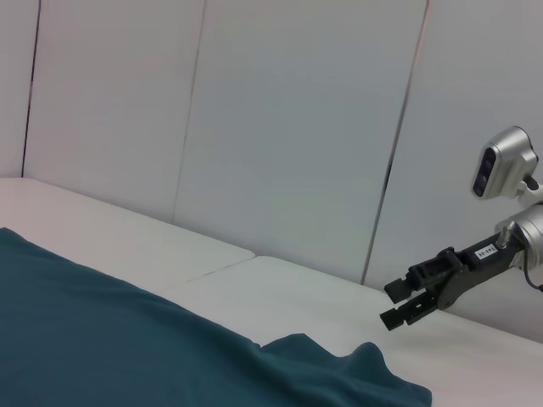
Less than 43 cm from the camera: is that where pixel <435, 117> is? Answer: no
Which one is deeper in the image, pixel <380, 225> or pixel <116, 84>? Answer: pixel <116, 84>
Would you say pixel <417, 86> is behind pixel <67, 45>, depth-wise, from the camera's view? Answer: no
